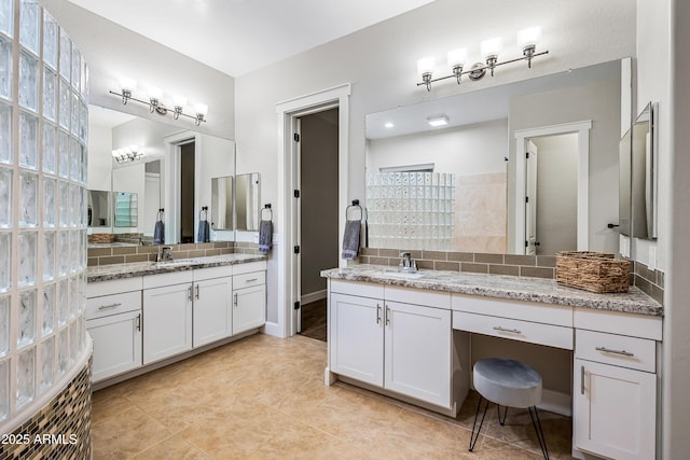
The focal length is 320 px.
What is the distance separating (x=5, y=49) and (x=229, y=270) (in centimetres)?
242

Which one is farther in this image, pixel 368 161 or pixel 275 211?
pixel 275 211

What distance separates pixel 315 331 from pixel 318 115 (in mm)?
3183

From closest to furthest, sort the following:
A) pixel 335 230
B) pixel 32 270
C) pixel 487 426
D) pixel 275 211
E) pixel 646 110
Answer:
1. pixel 32 270
2. pixel 646 110
3. pixel 487 426
4. pixel 275 211
5. pixel 335 230

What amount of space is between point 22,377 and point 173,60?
128 inches

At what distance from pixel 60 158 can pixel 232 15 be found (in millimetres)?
2151

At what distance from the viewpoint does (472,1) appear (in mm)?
2418

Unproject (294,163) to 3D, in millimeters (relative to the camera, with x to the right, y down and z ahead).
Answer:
(-552, -735, 3570)

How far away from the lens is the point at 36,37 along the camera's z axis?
113cm

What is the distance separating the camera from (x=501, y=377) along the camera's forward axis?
1.70 m

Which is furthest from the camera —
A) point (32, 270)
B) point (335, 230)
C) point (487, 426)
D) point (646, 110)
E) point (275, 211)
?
point (335, 230)

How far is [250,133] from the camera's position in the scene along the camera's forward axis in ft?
12.5

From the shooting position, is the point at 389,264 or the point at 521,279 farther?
the point at 389,264

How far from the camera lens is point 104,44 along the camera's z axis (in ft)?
9.23

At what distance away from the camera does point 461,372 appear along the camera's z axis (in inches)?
86.0

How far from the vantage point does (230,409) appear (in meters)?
2.18

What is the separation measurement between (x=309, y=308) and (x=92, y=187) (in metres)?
3.00

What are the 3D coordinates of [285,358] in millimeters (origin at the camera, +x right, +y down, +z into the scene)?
(-556, 1193, 3018)

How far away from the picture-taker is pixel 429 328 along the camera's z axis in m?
2.04

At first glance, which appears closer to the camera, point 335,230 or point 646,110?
point 646,110

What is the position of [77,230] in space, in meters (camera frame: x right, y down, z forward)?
(-1.19, 0.00, 1.44)

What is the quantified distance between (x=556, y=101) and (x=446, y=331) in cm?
166

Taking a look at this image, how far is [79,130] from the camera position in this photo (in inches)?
57.9
